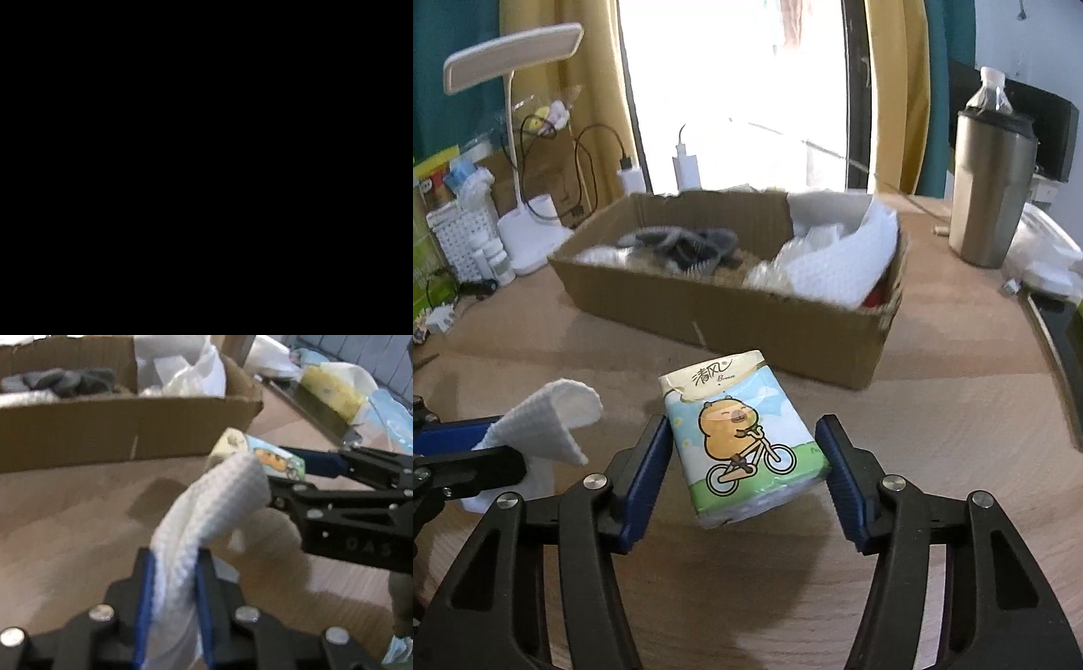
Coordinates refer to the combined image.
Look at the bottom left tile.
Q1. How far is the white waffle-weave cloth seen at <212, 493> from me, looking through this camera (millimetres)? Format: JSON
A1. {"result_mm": 124}

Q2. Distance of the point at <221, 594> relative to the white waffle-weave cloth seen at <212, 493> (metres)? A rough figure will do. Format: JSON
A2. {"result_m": 0.05}

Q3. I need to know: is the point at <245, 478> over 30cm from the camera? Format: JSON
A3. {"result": false}

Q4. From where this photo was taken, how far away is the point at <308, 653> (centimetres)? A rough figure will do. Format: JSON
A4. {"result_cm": 7}

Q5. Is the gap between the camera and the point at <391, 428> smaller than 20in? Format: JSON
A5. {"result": false}

